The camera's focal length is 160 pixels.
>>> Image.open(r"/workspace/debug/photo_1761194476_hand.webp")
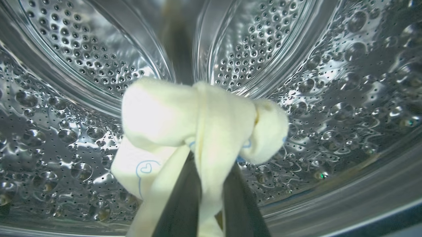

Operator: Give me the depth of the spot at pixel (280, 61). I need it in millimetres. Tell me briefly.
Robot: The spot at pixel (280, 61) sits about 321 mm away.
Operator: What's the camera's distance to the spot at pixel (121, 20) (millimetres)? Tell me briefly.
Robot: Close to 228 mm.
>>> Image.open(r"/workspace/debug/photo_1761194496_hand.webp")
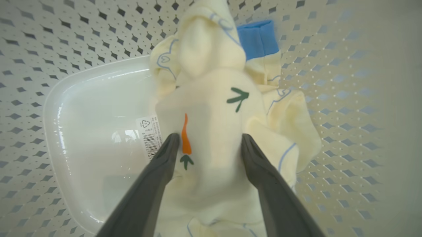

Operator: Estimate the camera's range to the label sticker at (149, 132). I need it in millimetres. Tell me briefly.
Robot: 179 mm or so.
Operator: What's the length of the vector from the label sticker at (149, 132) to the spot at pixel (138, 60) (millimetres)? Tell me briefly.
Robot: Roughly 76 mm in a straight line.
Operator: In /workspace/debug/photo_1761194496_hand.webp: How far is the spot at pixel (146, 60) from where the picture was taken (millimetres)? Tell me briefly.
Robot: Roughly 163 mm from the viewpoint.
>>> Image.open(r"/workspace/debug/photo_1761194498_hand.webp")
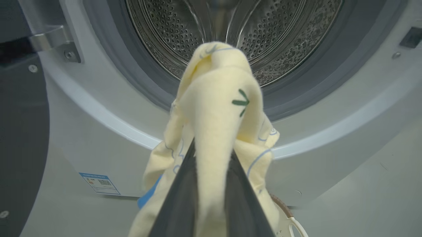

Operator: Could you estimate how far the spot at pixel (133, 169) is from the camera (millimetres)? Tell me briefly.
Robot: Roughly 289 mm from the viewpoint.
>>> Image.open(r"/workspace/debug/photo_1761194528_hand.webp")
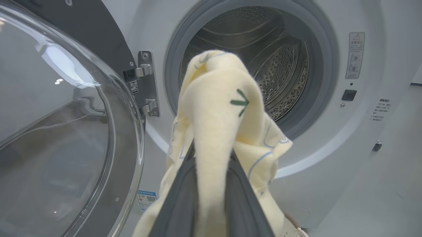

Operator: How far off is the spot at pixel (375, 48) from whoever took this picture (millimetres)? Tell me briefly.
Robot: Estimated at 268 mm.
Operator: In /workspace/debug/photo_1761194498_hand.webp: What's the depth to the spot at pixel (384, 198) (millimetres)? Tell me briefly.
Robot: Estimated at 524 mm.
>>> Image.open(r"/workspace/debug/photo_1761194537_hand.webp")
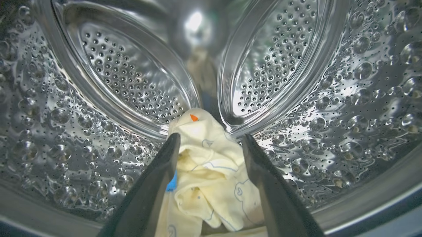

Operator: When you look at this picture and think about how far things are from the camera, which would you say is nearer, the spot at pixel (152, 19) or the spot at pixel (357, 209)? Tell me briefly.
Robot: The nearer one is the spot at pixel (357, 209).
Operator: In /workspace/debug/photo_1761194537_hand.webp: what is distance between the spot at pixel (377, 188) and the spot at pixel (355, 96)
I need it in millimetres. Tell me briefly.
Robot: I'd say 176 mm.
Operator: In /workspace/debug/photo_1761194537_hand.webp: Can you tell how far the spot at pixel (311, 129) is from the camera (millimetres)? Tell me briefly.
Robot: That's 293 mm.
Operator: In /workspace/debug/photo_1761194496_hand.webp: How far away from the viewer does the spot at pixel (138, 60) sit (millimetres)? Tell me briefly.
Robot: I'd say 162 mm.
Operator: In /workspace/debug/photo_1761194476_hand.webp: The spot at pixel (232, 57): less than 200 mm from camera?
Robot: nope
